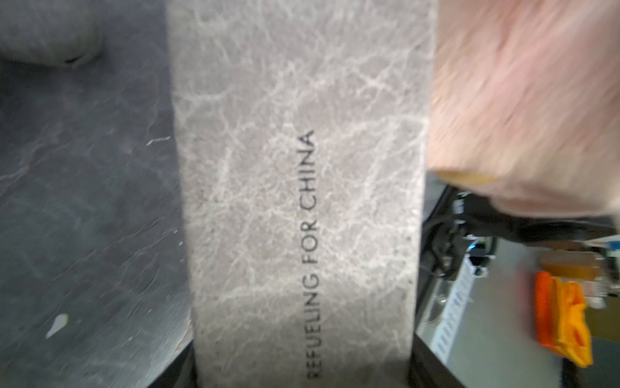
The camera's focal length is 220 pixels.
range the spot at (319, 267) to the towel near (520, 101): 0.098 m.
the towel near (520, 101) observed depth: 0.083 m.
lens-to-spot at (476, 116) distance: 0.089 m.
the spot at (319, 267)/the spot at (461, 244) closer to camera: The spot at (319, 267).
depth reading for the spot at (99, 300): 0.132 m.
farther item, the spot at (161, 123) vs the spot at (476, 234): The spot at (476, 234).
